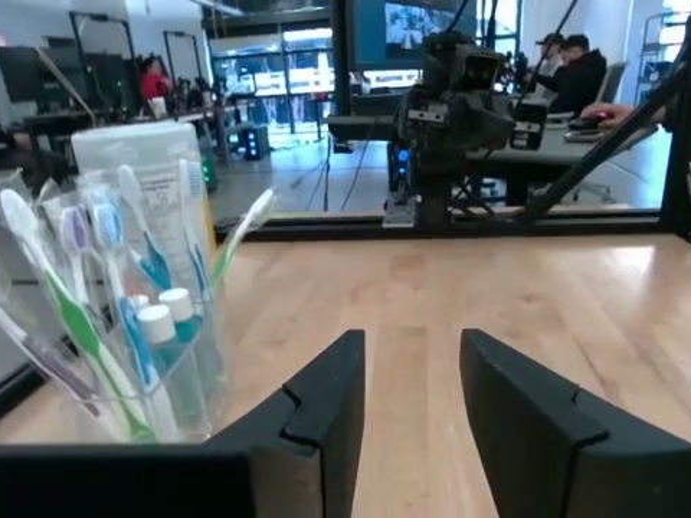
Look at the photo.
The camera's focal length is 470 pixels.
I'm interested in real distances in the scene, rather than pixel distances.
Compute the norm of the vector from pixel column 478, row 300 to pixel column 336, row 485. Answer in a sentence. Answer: That's roughly 476 millimetres.
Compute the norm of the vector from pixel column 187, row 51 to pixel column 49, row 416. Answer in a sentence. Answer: That's roughly 5206 millimetres.
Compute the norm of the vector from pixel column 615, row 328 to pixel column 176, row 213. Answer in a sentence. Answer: That's roughly 430 millimetres.
